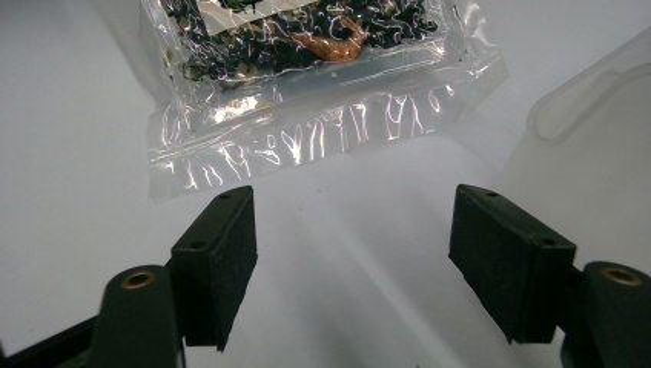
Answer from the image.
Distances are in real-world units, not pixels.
how far apart the spot at pixel (518, 143) and the spot at pixel (535, 282) 13.4 centimeters.
Depth estimate for the spot at pixel (518, 143), please. 17.9 centimeters.
what is distance between the spot at pixel (469, 71) and the spot at pixel (427, 169) 8.7 centimeters.
dist the spot at pixel (555, 108) to the spot at pixel (361, 302)? 16.3 centimeters.
